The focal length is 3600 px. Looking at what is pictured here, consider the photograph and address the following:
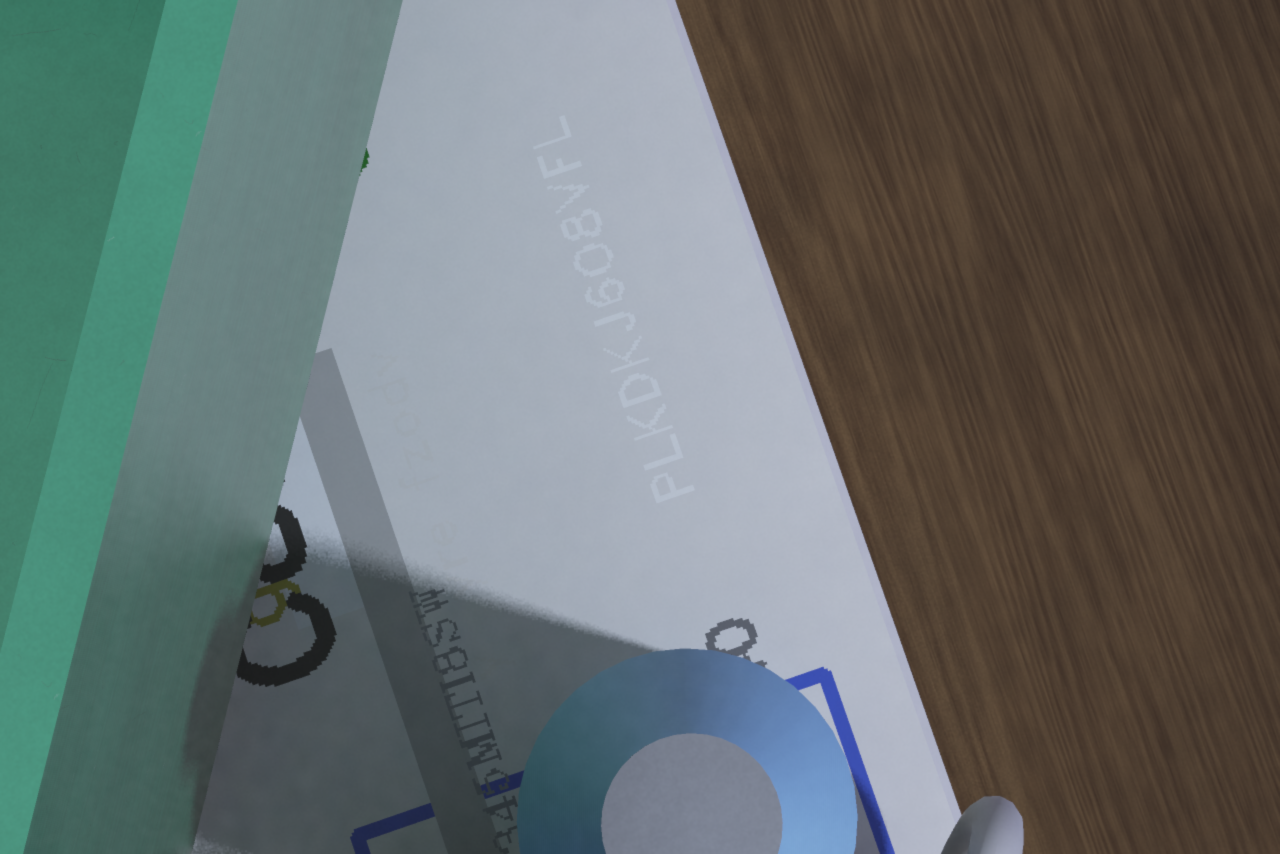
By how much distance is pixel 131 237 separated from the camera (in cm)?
54.4

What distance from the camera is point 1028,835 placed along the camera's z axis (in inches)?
56.02

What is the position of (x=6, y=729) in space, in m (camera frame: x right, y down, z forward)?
(-0.095, 0.045, 0.538)

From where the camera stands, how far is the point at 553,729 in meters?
0.642

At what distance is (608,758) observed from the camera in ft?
2.038

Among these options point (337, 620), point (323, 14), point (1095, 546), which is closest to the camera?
point (323, 14)

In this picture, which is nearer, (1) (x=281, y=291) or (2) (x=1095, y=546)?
(1) (x=281, y=291)

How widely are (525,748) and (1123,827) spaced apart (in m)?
0.706

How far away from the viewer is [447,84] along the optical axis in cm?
76.9

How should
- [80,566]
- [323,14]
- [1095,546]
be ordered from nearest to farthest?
[80,566]
[323,14]
[1095,546]

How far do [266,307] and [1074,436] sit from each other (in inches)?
31.83

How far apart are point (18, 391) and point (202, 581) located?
0.364 ft

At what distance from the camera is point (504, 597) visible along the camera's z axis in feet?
2.492

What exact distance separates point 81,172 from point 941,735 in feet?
2.379

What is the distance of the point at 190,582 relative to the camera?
2.137ft

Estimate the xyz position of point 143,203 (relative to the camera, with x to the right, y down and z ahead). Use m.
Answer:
(-0.075, -0.034, 0.545)

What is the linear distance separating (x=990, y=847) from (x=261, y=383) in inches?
6.41

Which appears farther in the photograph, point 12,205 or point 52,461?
point 12,205

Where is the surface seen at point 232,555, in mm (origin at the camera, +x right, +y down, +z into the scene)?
(-80, 25, 704)

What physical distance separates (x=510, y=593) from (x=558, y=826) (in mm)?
135

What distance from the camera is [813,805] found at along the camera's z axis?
2.062 ft

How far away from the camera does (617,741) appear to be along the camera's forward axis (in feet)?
2.044
